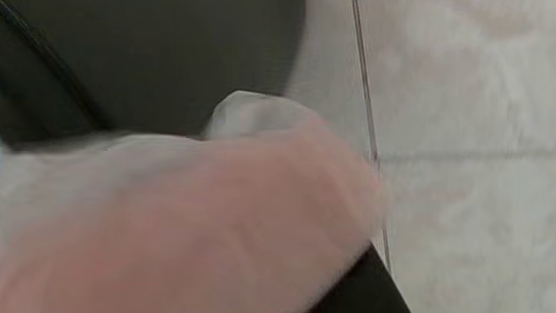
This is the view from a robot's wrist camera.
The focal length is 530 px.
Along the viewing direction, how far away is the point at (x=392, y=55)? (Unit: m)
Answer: ~0.343 metres.
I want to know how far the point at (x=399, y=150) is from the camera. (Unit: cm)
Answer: ~37.3 centimetres.
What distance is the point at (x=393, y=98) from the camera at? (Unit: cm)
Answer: ~35.6 centimetres.
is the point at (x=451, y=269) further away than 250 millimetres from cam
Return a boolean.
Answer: True
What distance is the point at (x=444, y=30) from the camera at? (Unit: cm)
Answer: ~32.7 centimetres.
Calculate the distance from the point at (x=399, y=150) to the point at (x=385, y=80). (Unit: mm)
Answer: ~51 millimetres.
